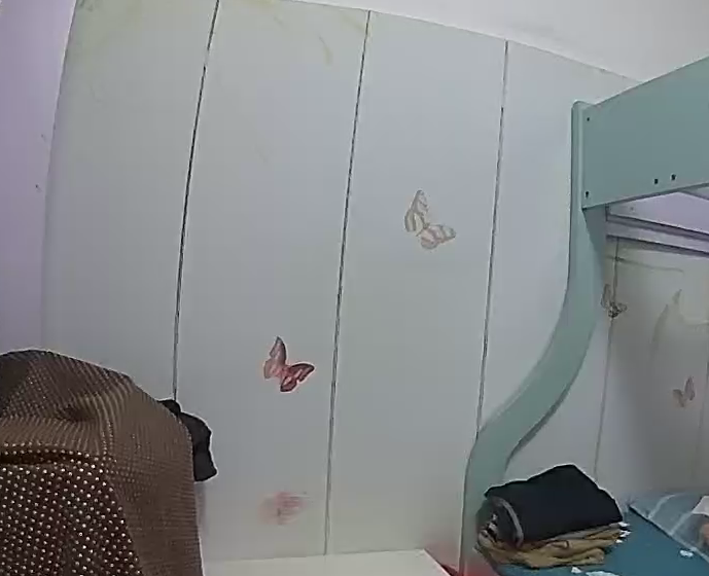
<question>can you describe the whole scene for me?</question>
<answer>it's a room with light panelled walls that have faded butterfly decorations and a few stains. a pale teal bed frame with a curved post stands on the right, with folded dark and tan fabric piled on the bedding. on the left, a brown cover with light dots is draped over something, with a bit of black fabric behind it.</answer>
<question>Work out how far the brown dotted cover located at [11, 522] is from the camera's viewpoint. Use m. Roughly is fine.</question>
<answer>0.7m</answer>
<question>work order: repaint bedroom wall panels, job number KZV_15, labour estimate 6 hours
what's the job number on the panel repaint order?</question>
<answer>KZV_15</answer>
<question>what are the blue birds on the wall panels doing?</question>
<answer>they're butterflies, not blue birds</answer>
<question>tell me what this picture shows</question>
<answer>a bedroom corner with pale wall panels decorated with butterflies, a teal bed frame on the right and something under a brown dotted cover on the left.</answer>
